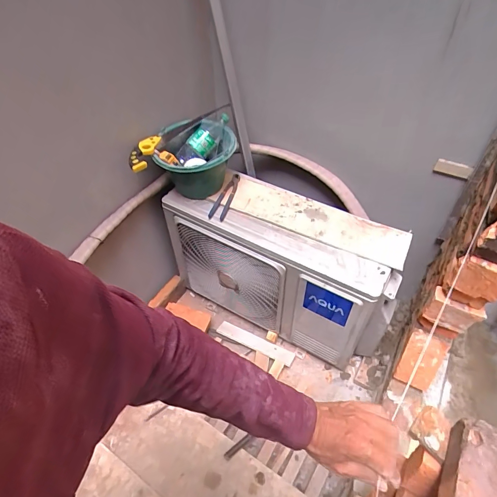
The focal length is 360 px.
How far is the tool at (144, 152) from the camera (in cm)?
105.9
